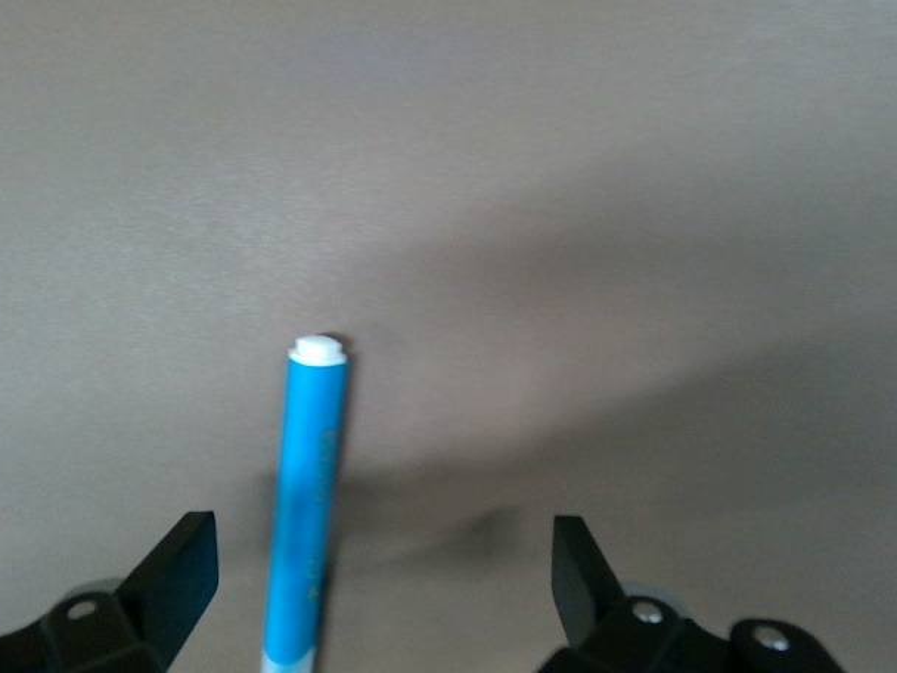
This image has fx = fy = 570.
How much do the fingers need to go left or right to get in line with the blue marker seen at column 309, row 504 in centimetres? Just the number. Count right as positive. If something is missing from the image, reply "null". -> -2.5
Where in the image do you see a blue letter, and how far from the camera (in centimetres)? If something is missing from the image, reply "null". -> null
